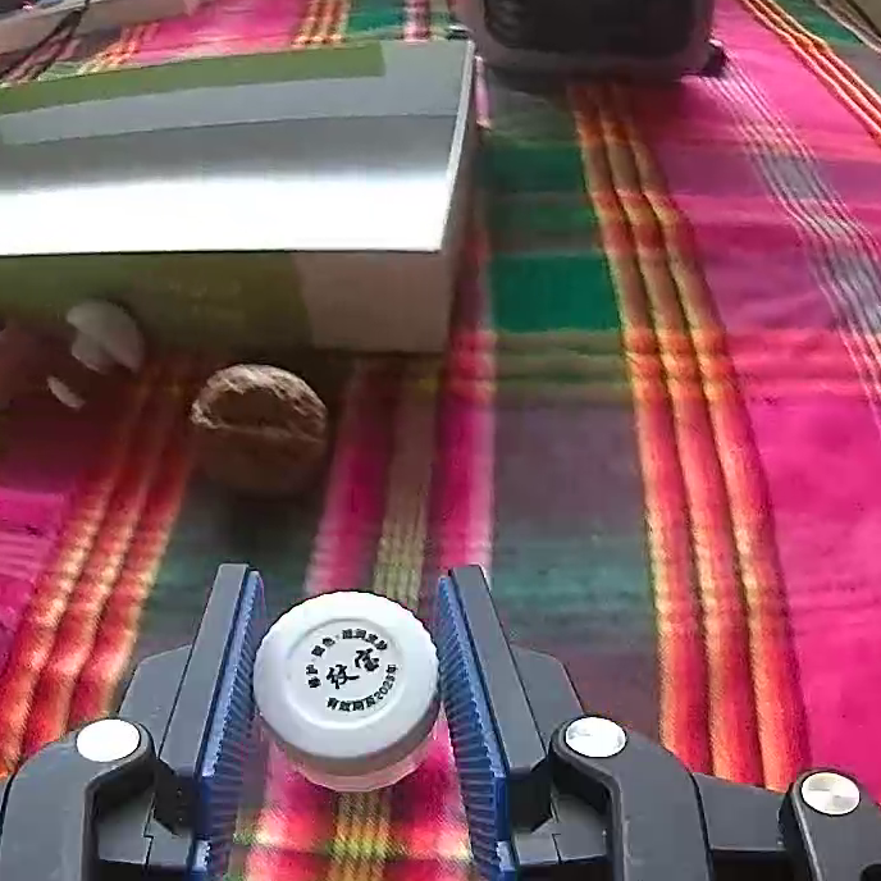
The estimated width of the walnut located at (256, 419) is 3.1cm.
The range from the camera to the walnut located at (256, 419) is 17.8cm.
